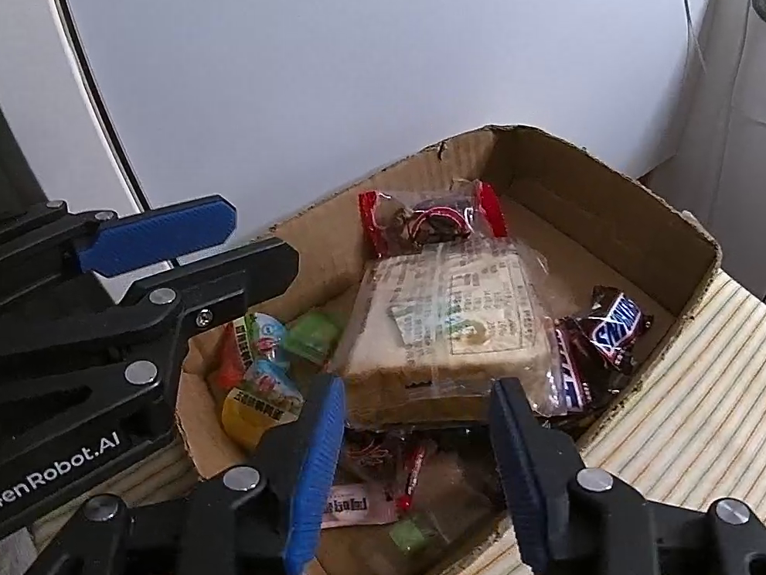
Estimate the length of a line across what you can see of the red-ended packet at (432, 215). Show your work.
True span: about 7.8 cm
Edges: (363, 225), (501, 206)
Apparent span = sqrt((501 - 363)^2 + (225 - 206)^2) = 139 px
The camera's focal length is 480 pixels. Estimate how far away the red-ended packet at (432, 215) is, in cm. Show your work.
Distance from the camera = focal length * true span / apparent span = 480 * 7.8 / 139 = 26.9 cm
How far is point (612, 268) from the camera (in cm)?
28.2
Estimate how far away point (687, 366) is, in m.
0.235
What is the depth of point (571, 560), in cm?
6.0
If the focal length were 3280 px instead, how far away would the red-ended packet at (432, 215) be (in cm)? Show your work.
Distance from the camera = focal length * true span / apparent span = 3280 * 7.8 / 139 = 184.1 cm
